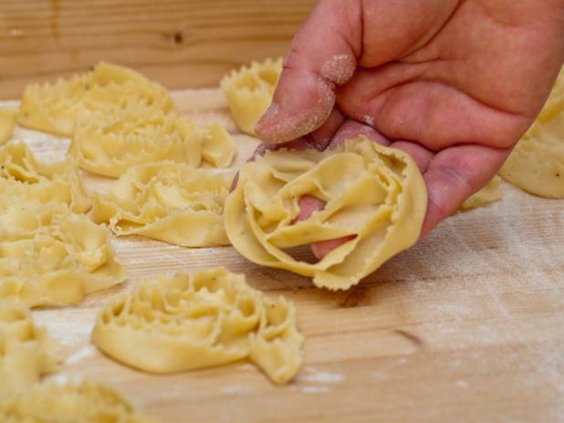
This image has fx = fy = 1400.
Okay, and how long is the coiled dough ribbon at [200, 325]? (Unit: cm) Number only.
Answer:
8.0
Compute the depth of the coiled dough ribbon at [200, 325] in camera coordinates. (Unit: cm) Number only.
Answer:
53.7
